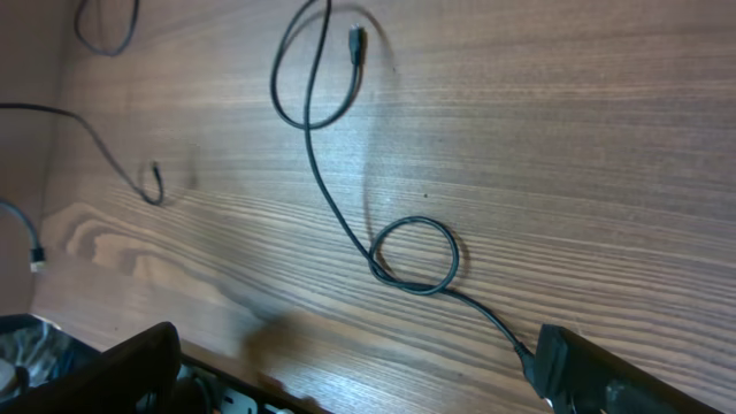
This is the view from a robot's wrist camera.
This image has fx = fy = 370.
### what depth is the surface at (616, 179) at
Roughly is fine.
30 cm

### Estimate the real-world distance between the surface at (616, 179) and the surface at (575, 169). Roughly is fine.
3 cm

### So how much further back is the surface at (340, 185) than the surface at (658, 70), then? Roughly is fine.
13 cm

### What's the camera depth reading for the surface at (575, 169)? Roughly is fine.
31 cm

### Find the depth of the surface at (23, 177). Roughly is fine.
72 cm

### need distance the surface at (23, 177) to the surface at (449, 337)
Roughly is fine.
84 cm

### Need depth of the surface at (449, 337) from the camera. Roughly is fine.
35 cm

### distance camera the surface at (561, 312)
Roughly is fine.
31 cm

